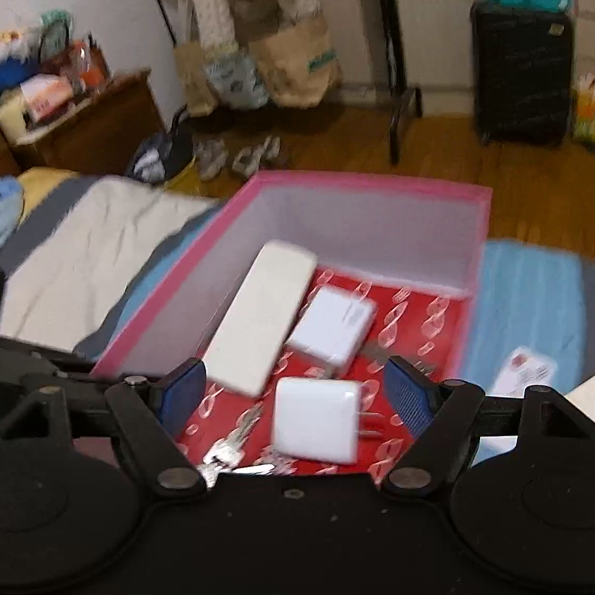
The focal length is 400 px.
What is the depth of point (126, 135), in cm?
108.0
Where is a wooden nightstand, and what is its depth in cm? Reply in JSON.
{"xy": [95, 139], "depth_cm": 99.0}
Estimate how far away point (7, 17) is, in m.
0.84
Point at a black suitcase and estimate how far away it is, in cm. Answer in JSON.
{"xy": [523, 48], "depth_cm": 96.9}
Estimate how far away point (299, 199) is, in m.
0.36
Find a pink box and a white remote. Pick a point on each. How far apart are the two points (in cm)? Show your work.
Pink box: at (417, 234), depth ≈ 31.9 cm
White remote: at (245, 348), depth ≈ 31.3 cm
Gap in the image plane ≈ 17.2 cm
Depth gap = 31.9 - 31.3 = 0.6 cm
Total distance = √(gap in the image plane² + depth gap²) = √(17.2² + 0.6²) = 17.2 cm
